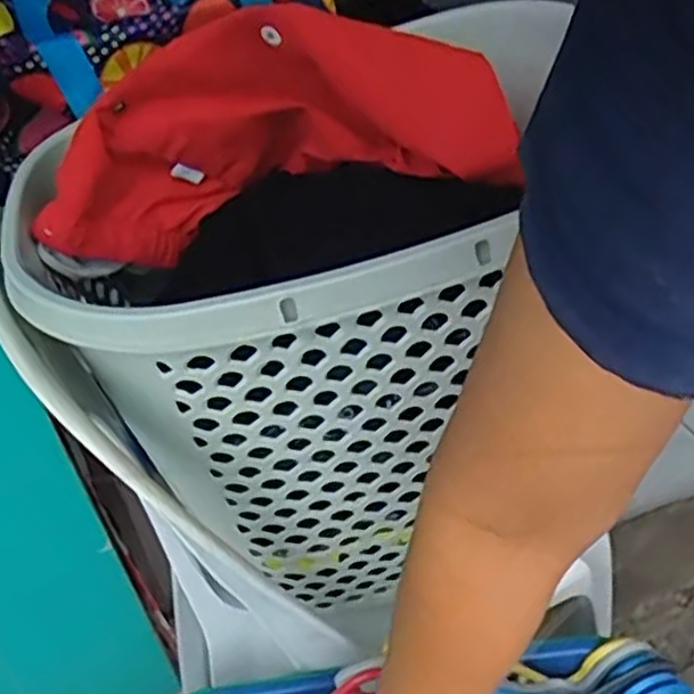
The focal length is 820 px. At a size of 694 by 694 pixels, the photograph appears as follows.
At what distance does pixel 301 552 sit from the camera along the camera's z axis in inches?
25.76

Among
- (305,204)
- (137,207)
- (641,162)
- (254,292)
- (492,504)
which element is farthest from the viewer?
(305,204)

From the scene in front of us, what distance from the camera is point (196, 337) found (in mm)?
471

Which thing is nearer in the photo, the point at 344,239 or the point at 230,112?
the point at 230,112

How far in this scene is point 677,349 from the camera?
0.261m

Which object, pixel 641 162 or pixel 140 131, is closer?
pixel 641 162

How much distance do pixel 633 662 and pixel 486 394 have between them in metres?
0.458

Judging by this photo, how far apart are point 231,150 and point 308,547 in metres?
0.312

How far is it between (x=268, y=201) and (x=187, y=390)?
0.652 feet

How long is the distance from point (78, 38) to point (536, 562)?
564 mm

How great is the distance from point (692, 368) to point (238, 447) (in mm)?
347

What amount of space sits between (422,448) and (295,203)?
221mm

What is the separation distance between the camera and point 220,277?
2.113ft

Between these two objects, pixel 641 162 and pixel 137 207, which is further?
pixel 137 207

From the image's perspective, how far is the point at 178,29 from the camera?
72.7 centimetres

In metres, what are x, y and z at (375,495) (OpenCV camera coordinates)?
(0.021, 0.112, 0.616)

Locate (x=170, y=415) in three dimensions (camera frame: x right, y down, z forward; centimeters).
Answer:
(-11.5, 4.5, 53.5)

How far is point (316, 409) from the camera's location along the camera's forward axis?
0.540 meters

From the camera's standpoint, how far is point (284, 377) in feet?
1.687

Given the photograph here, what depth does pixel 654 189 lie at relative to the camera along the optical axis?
22.2cm

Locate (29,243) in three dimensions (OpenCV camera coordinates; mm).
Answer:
(-217, -71, 560)

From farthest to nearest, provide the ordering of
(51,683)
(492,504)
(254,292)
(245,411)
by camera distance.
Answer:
1. (51,683)
2. (245,411)
3. (254,292)
4. (492,504)

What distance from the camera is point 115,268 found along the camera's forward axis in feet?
1.967
